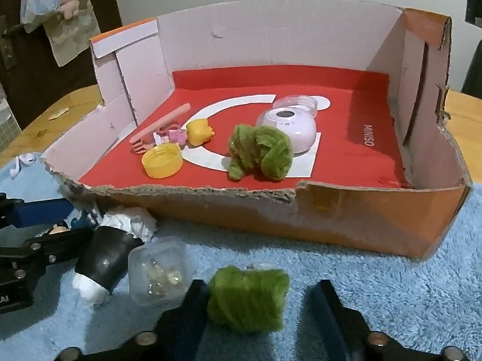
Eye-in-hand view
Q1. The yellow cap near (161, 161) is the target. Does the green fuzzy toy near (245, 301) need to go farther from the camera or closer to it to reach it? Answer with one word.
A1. farther

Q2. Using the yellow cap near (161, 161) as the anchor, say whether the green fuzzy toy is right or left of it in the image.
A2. right

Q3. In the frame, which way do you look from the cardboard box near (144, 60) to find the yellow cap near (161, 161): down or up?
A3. down

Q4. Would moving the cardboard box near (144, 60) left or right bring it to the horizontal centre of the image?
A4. right

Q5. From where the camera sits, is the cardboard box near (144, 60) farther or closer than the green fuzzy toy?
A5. farther

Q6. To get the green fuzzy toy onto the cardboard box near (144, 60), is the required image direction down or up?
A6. up

